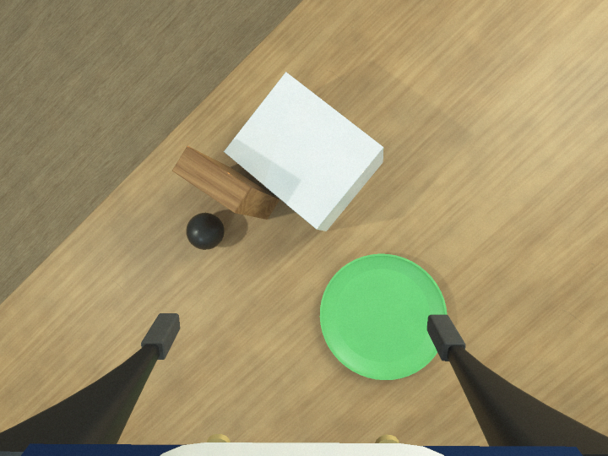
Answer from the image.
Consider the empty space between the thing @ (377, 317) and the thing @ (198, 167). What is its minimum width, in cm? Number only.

10.1

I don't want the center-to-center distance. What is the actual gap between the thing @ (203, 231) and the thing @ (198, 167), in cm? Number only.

2.7

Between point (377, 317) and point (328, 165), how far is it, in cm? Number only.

18.2

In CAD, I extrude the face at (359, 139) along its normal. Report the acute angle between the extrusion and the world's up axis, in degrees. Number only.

0

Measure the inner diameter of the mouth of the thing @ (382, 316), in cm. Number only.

13.3

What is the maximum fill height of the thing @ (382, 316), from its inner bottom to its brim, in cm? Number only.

0.8

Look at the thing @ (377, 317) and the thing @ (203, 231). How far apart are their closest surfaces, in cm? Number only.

13.1

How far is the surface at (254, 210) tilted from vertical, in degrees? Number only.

0

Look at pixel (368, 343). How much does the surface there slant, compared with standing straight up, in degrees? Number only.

90

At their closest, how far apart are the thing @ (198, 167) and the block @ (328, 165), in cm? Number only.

0.6

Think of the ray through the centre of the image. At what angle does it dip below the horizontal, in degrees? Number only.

80

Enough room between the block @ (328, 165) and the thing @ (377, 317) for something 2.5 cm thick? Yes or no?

Yes.

